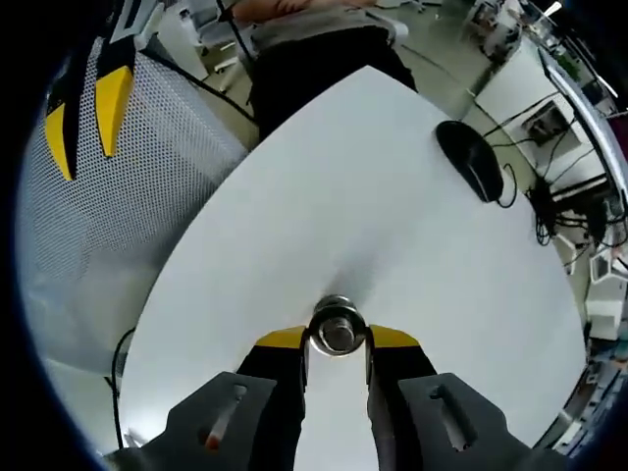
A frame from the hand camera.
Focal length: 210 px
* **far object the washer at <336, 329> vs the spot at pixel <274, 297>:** spot at pixel <274, 297>
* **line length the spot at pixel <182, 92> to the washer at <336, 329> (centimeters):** 21.8
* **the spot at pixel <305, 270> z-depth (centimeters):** 18.2
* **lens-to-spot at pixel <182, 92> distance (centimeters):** 10.9
